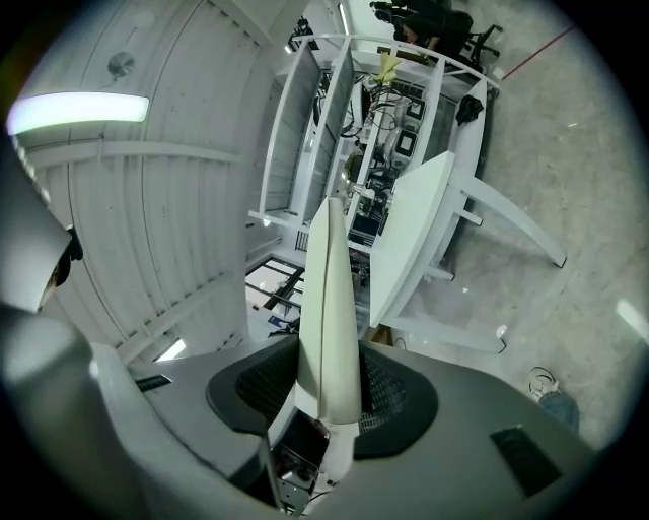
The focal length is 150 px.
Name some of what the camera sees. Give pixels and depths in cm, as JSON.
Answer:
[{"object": "panel", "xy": [330, 304], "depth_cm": 9.9}]

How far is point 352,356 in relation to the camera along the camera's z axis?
8.3 cm

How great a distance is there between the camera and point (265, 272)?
5.92 meters

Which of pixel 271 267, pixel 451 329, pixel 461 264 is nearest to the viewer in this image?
pixel 451 329

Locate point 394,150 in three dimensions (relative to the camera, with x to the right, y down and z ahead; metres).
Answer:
(0.571, -0.895, 1.033)

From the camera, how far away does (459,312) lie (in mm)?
857

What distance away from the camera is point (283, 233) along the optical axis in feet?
23.13

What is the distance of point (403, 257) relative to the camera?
435mm

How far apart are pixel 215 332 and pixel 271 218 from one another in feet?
9.01

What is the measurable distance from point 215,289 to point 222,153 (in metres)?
2.00

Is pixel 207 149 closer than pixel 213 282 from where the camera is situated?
Yes

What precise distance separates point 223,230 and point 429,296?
111.51 inches

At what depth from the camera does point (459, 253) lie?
102.5 centimetres

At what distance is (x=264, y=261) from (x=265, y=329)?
349.8 centimetres

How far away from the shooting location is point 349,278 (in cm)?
10.8

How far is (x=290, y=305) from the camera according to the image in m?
5.04

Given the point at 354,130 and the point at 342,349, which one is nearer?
the point at 342,349

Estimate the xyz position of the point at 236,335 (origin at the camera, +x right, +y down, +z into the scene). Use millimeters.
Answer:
(-2205, 1886, 3272)
